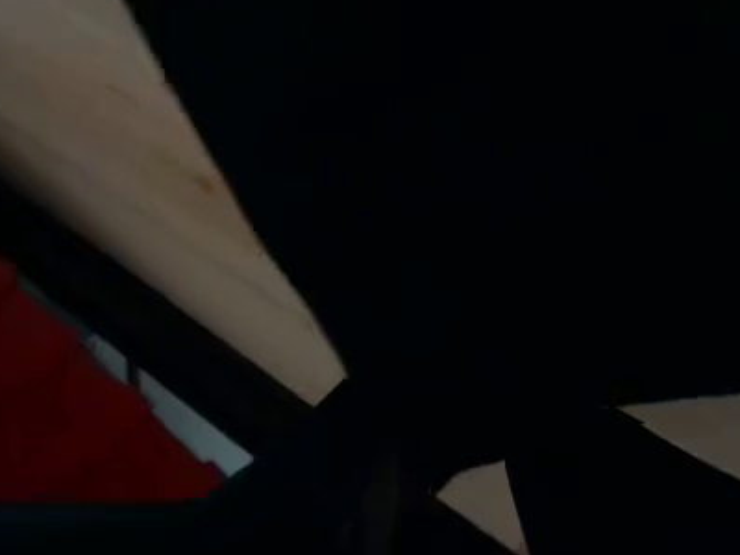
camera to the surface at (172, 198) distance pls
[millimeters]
202
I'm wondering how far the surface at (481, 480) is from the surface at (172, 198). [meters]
0.134
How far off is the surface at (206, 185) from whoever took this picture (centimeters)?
18.9
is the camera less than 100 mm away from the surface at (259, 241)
no
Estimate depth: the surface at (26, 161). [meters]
0.248
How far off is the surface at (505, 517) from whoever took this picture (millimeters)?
184
